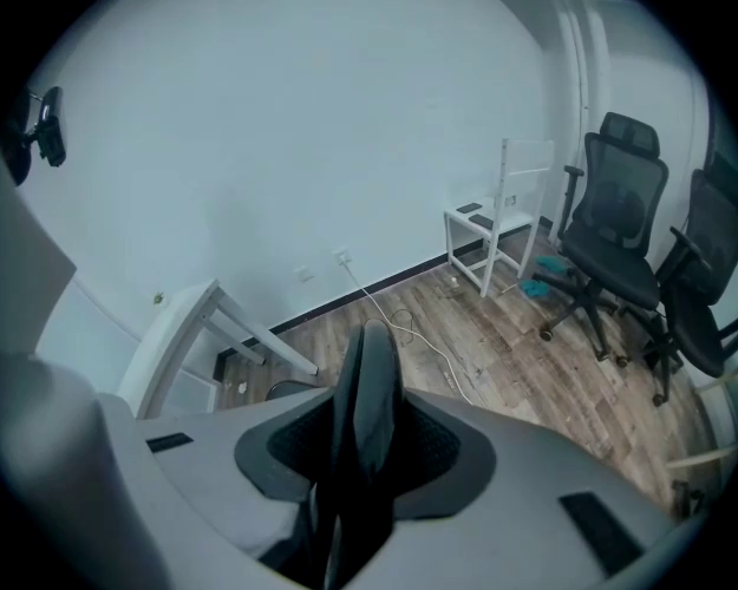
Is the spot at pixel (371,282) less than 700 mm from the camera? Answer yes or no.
no

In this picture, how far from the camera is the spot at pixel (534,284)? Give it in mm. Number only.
901

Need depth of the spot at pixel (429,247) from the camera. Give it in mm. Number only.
1193

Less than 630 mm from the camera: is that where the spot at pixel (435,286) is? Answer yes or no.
no

